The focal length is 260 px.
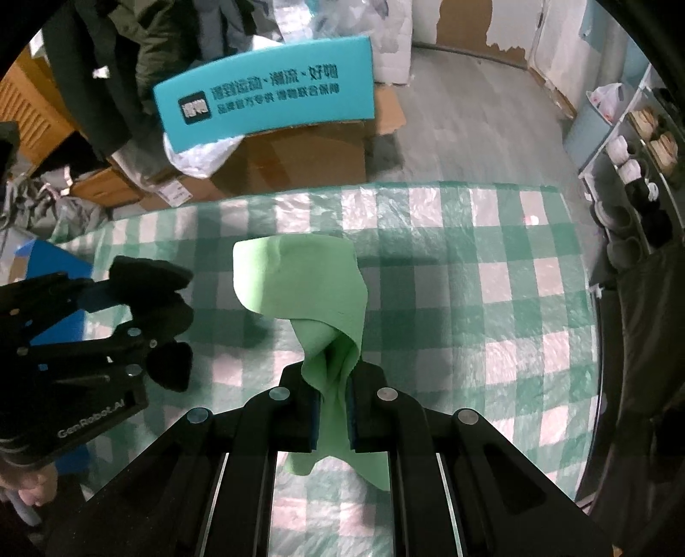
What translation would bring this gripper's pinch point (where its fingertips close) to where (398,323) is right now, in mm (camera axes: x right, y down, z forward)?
(54, 1, 80)

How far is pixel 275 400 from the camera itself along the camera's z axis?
7.6 centimetres

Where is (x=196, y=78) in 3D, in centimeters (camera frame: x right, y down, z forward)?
(-19.9, -29.3, 26.8)

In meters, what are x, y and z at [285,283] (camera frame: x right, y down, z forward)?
(-0.018, 0.003, 0.104)

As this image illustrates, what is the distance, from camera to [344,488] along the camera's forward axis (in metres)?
0.17

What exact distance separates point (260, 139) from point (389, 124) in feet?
0.79

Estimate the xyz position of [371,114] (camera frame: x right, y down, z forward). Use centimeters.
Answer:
(6.0, -24.3, 33.9)

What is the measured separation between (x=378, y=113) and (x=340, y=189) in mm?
334

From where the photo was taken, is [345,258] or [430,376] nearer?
[345,258]

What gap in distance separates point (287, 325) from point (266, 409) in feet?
0.50

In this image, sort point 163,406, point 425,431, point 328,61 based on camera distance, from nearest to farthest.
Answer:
1. point 425,431
2. point 163,406
3. point 328,61

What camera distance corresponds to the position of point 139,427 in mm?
197

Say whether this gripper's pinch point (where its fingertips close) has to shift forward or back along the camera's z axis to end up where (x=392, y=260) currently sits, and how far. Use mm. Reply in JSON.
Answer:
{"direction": "forward", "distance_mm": 90}

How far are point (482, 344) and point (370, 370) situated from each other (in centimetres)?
15.0

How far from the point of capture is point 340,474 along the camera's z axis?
177 millimetres

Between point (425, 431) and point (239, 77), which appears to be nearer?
point (425, 431)

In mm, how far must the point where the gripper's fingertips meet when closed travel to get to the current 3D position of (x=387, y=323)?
93

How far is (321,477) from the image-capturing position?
17.7 centimetres

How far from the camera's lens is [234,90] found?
29.6 cm

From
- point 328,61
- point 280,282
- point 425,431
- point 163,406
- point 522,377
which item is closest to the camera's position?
point 425,431

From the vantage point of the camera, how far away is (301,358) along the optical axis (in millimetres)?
215

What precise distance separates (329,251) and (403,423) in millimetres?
69

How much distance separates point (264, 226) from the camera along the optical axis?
0.23 metres

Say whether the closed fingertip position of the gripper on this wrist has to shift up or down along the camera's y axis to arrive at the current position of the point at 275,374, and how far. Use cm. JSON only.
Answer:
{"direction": "down", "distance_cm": 4.7}

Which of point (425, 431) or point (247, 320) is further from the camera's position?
point (247, 320)

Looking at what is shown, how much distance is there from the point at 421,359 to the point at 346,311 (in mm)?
135

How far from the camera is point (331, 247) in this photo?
10.6 cm
